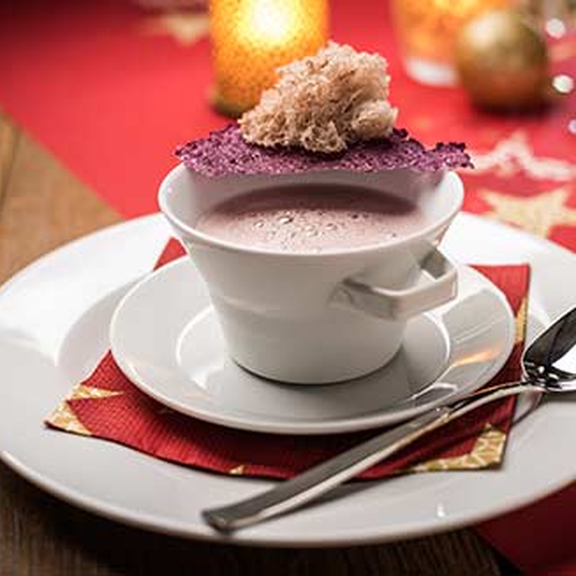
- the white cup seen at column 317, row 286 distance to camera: 27 in.
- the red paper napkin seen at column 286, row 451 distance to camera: 27 in.
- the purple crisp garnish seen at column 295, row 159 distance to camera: 29 in.
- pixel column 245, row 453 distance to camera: 27 in.
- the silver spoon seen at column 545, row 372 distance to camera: 28 in.
